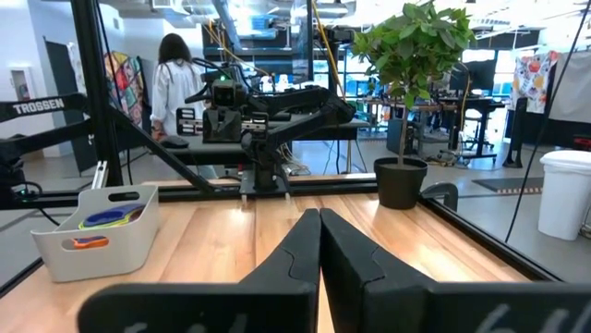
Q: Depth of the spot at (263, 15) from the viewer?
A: 5.01 meters
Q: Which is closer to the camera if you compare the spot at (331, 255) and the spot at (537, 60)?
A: the spot at (331, 255)
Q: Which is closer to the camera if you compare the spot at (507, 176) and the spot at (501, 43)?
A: the spot at (507, 176)
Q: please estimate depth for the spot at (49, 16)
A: 4.06 meters
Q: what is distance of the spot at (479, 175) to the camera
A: 3.87 meters
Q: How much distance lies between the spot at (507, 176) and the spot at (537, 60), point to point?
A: 2.22 meters
